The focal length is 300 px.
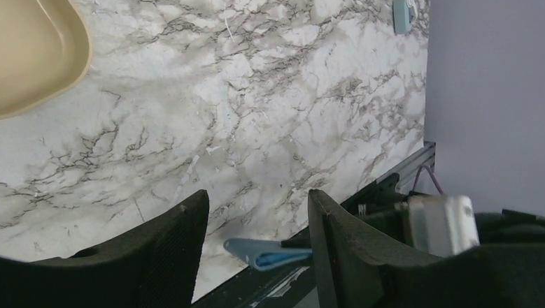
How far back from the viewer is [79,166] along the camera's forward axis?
0.255 meters

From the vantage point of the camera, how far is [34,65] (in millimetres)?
221

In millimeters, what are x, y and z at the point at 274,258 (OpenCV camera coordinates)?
(2, 93, 270)

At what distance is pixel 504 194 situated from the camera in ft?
2.375

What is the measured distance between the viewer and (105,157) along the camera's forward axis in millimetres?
268

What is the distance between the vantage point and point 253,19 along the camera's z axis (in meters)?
0.356

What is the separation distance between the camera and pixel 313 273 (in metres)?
0.519

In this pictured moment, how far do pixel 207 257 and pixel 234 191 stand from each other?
86mm

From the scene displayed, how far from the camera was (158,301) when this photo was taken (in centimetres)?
8.1

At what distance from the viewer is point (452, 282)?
0.039 metres

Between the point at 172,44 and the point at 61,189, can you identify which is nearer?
the point at 61,189

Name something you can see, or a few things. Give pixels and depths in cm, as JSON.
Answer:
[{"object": "holder", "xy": [264, 253], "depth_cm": 26.7}, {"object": "beige tray", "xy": [15, 49], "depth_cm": 21.2}]

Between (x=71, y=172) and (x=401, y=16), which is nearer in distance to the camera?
(x=71, y=172)

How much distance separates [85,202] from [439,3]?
31.30 inches

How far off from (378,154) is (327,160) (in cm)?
17.9

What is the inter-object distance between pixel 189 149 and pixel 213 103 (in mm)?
57

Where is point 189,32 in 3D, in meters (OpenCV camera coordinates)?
(-0.083, -0.122, 0.304)

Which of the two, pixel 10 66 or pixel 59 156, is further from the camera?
pixel 59 156
